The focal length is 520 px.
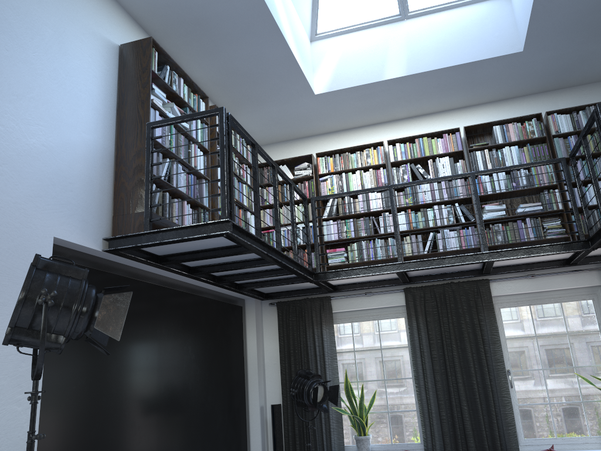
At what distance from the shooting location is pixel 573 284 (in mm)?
5575

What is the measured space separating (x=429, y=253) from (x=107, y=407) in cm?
366

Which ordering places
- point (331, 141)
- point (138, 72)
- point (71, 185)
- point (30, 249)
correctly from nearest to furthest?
1. point (30, 249)
2. point (71, 185)
3. point (138, 72)
4. point (331, 141)

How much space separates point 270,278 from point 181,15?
8.89ft

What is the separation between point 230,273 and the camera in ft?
16.6

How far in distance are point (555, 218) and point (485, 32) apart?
86.1 inches

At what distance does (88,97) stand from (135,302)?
1.59 meters

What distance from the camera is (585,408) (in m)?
5.35

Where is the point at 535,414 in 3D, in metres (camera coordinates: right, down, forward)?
(2.47, 2.20, 5.46)

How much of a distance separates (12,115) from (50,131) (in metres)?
0.30

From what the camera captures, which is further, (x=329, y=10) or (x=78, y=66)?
(x=329, y=10)

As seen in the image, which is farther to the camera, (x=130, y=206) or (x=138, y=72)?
(x=138, y=72)

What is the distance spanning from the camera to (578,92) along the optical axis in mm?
6122

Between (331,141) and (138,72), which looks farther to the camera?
(331,141)

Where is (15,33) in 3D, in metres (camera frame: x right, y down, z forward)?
(-1.70, -1.02, 3.10)

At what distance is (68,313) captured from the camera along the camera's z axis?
210 centimetres

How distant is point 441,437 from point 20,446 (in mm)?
4192

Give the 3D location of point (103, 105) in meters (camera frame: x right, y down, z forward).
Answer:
(-1.46, -0.73, 3.85)

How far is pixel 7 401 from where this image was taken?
8.73ft

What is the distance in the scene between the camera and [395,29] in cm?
585

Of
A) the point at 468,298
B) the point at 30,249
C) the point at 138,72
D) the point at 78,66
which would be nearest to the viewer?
the point at 30,249

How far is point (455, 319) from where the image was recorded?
5.73 m

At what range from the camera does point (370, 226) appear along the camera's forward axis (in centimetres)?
610
